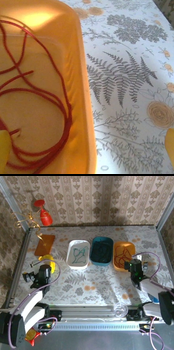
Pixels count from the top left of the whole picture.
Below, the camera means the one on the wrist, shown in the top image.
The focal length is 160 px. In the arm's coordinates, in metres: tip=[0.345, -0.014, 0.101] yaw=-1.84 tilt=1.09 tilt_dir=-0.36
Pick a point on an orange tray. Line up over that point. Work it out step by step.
Orange tray: at (77, 74)
Going straight down, the gripper lands at: (81, 148)
Error right in the image ~ -0.004 m
Error up in the image ~ 0.071 m
Image right, in the arm's axes = (cos(yaw), sin(yaw)) = (cos(-1.84), sin(-1.84)) = (-0.266, -0.964)
Image up, in the arm's axes = (-sin(yaw), cos(yaw)) = (0.964, -0.266)
Move = error right * image right + error up * image up = -0.004 * (-0.266, -0.964) + 0.071 * (0.964, -0.266) = (0.070, -0.015) m
Goal = tip + move = (0.345, -0.014) + (0.070, -0.015) = (0.415, -0.029) m
Length of the move = sqrt(0.070**2 + (-0.015)**2) = 0.072 m
Lined up before the move (within 0.02 m)? 0.072 >= 0.02, so no
